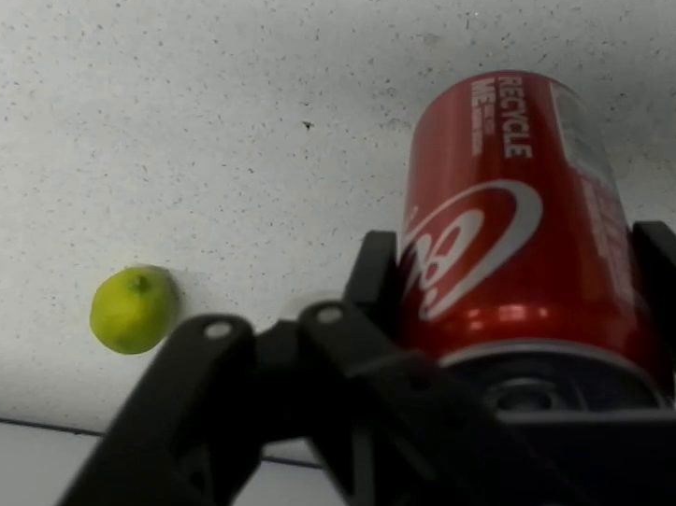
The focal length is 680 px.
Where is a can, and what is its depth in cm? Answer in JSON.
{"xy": [524, 309], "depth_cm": 12.4}
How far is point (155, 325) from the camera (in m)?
0.49
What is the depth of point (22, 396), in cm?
59.3
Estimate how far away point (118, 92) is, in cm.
45.4
